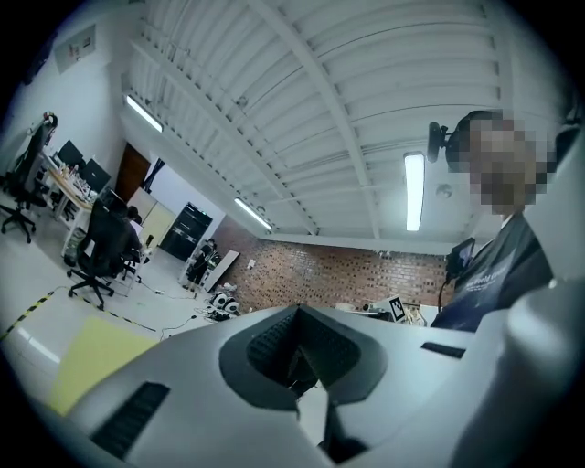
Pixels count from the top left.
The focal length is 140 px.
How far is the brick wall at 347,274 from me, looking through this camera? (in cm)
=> roughly 249.4 cm
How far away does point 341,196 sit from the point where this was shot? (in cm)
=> roughly 226.4 cm
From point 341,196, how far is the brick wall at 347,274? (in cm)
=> roughly 146.7 cm
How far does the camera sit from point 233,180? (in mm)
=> roughly 3064 mm
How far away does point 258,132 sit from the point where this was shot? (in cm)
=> roughly 173.9 cm
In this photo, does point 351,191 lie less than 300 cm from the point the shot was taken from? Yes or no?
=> yes
